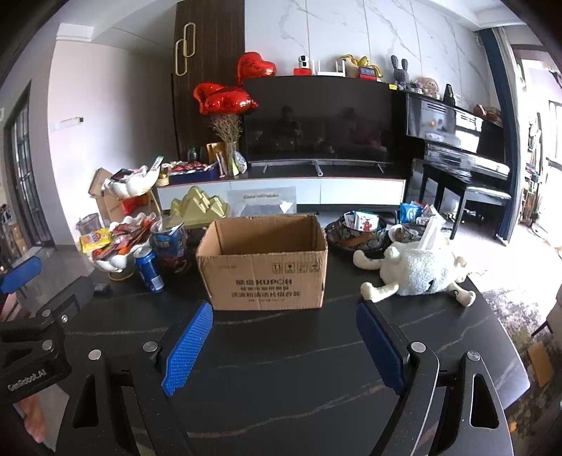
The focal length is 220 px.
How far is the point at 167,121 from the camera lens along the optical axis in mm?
2944

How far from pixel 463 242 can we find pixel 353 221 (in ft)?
4.994

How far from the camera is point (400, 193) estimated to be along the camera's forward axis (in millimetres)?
1462

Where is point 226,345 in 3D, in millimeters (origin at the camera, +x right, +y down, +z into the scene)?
(-111, 198, 368)

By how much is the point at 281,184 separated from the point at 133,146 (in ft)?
7.736

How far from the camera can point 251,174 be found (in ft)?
5.201

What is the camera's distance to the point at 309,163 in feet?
5.594

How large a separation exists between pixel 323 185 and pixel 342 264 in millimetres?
1025

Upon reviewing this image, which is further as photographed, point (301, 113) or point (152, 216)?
point (301, 113)

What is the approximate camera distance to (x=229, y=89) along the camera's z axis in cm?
122.1

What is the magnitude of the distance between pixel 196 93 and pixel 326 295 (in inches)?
69.34

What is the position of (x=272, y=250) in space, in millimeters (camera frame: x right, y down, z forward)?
(-29, 24, 529)

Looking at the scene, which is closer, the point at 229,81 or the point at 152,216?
the point at 152,216

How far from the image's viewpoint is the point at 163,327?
395 millimetres

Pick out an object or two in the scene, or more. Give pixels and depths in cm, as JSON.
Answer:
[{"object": "open brown cardboard box", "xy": [263, 269], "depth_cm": 37.5}]

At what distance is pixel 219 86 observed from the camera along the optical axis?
130.3cm

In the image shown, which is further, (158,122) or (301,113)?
(158,122)

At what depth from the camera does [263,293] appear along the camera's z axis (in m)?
0.409
